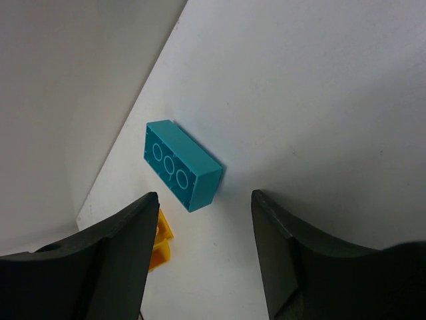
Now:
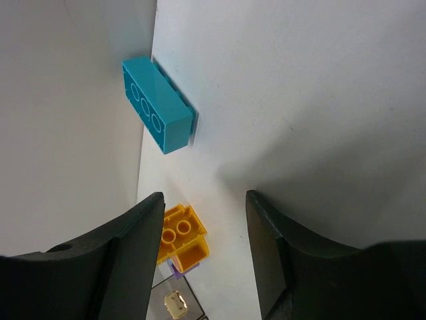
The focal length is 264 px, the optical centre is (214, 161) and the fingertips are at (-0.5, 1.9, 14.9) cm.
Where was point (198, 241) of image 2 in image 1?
[160, 246]
